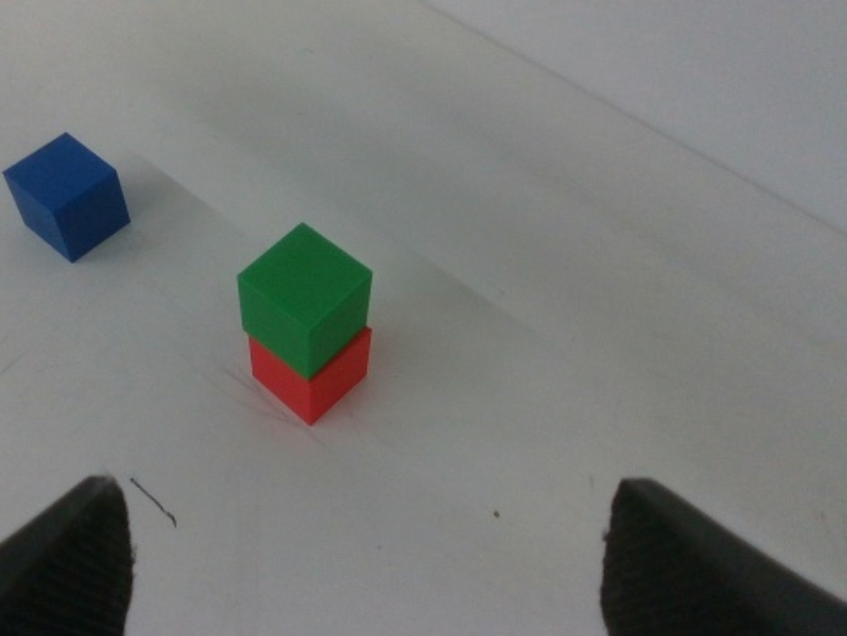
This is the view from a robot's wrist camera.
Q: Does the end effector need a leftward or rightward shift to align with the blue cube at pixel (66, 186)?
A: Left
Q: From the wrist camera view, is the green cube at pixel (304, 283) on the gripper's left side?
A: Yep
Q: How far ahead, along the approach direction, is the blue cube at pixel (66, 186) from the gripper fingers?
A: 15.4 in
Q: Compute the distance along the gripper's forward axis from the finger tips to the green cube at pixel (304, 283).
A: 11.3 in
